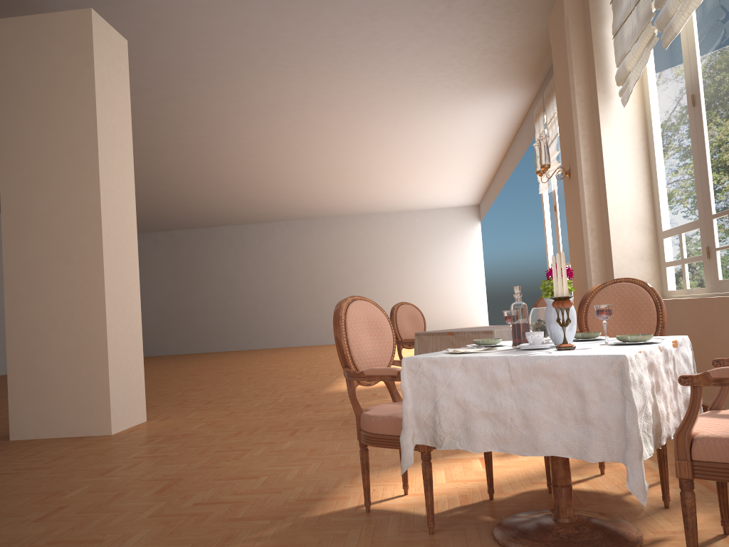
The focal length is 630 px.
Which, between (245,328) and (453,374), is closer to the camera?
(453,374)

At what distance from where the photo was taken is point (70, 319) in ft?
17.3

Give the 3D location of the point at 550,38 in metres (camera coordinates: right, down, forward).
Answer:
(1.71, -2.23, 5.81)

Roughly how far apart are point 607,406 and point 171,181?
42.6 ft

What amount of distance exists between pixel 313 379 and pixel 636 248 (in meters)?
5.06

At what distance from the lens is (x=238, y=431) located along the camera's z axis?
16.3 feet

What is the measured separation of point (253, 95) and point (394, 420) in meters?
7.25

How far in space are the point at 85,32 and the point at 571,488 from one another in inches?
208

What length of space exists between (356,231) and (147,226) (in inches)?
252

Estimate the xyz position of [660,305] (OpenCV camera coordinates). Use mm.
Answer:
(1357, 110, 2895)

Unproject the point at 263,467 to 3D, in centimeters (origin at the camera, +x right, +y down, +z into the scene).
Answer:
(-58, 108, 365)

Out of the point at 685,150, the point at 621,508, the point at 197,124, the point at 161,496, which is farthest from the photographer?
the point at 197,124

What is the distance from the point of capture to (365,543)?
233cm

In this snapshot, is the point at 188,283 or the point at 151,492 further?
the point at 188,283

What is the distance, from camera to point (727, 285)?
151 inches

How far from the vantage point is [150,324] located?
2038 cm

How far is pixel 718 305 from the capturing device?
12.0 feet

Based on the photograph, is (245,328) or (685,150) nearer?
(685,150)

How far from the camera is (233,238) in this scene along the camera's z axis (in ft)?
66.5

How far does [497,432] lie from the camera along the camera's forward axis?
2.01 meters

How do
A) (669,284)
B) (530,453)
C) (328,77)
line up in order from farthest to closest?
1. (328,77)
2. (669,284)
3. (530,453)

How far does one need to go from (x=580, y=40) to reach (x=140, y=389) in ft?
16.1

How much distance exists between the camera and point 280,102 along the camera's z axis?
9.19 m
